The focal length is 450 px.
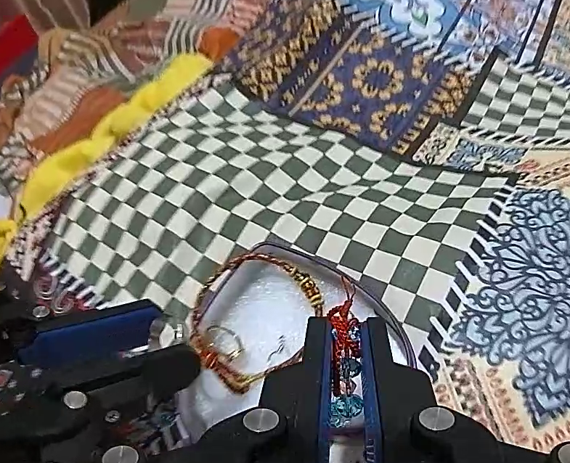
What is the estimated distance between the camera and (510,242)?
0.21 metres

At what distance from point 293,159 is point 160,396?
18.6 cm

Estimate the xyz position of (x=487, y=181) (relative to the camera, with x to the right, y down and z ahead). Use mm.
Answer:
(123, -30, 253)

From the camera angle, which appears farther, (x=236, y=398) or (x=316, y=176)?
(x=316, y=176)

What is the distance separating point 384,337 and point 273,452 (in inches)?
1.74

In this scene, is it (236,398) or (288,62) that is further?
(288,62)

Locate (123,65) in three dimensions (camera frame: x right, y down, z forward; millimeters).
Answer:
(-328, -325, 812)

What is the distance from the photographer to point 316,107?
0.34 meters

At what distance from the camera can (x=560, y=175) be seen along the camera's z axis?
226 millimetres

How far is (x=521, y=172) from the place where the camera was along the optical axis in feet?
0.81

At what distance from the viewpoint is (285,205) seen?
0.882ft

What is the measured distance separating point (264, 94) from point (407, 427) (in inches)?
12.04

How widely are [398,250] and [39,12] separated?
176.8 centimetres

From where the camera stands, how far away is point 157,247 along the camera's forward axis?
0.26 meters

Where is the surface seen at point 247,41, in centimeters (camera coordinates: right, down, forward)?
(-4.1, -19.1, 42.6)

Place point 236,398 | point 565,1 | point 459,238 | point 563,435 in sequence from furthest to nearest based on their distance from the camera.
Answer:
1. point 565,1
2. point 459,238
3. point 236,398
4. point 563,435

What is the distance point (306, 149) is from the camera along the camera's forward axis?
0.976ft

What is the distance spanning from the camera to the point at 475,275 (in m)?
0.20

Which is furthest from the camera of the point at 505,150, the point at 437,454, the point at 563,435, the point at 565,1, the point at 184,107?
the point at 565,1

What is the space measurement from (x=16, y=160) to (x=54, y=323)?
0.63 metres

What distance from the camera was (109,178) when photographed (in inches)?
11.87

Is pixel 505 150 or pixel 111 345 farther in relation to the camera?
pixel 505 150
